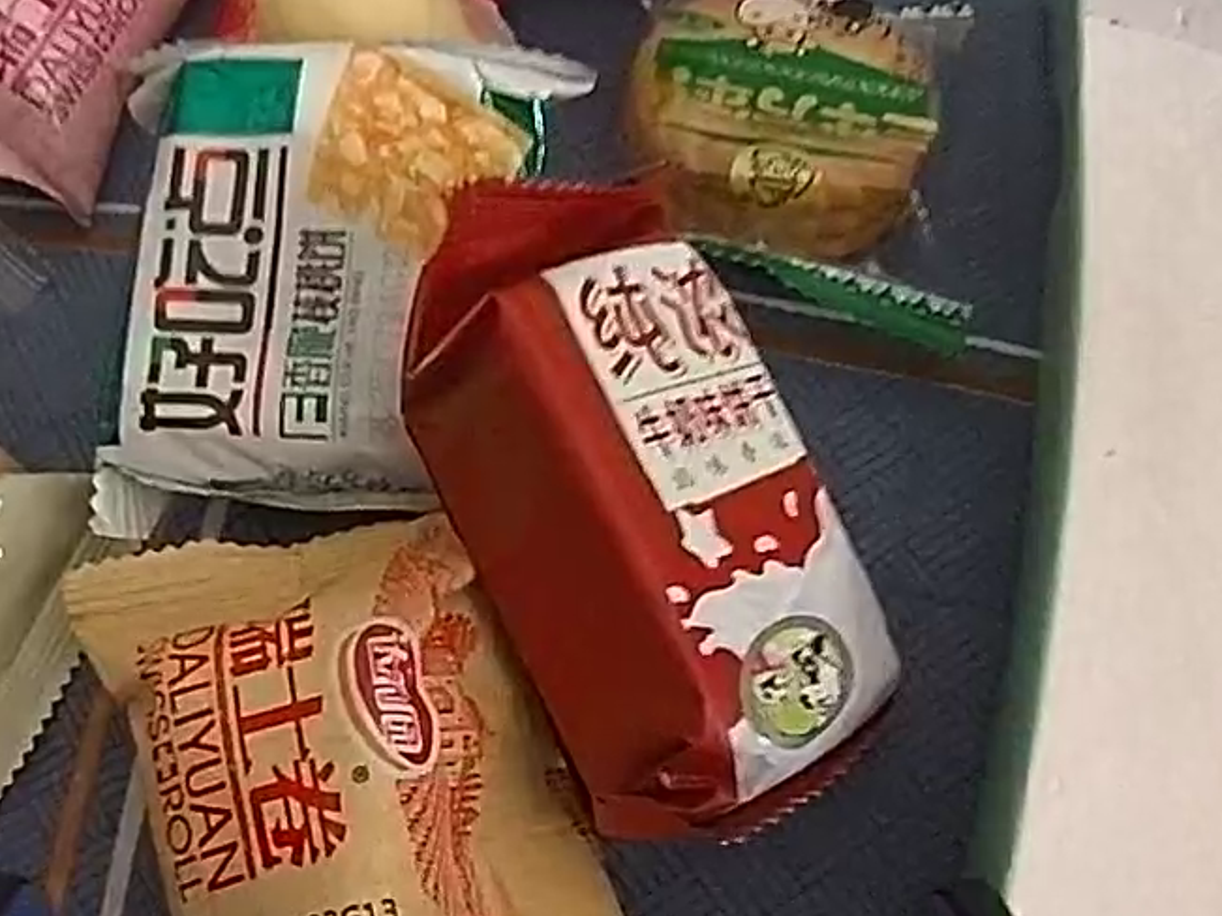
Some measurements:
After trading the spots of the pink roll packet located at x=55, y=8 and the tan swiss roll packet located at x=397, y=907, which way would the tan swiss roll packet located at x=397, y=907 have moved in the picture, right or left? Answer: left
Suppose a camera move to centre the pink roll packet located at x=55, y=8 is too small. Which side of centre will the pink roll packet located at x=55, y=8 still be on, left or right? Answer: left
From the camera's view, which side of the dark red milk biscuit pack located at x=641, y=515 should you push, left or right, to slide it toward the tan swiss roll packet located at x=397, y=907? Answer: right
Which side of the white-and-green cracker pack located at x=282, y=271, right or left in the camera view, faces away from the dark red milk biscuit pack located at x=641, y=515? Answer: left
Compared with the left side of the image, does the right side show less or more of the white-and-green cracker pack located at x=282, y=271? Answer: less
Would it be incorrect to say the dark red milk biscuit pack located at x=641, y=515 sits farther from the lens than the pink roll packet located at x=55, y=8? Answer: yes
